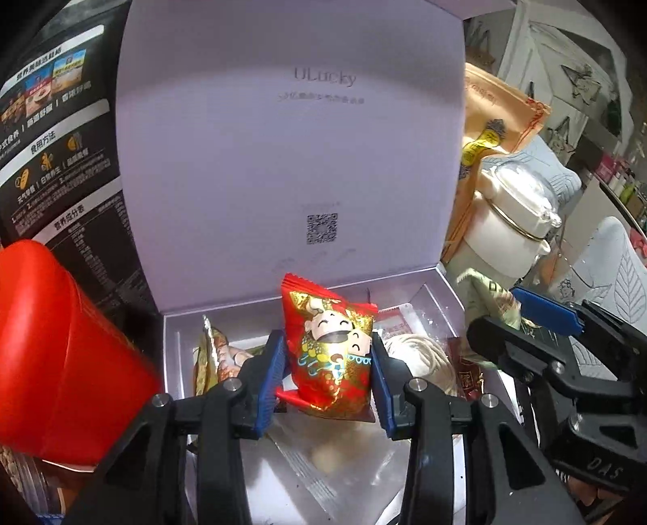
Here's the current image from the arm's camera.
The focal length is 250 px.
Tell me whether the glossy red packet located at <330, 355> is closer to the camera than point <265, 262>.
Yes.
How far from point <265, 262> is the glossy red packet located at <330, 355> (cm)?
7.5 centimetres.
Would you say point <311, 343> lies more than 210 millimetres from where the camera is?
No.
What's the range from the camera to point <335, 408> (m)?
0.086 metres.
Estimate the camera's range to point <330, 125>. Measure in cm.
11.6 centimetres.
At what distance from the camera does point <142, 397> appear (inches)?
4.0 inches.
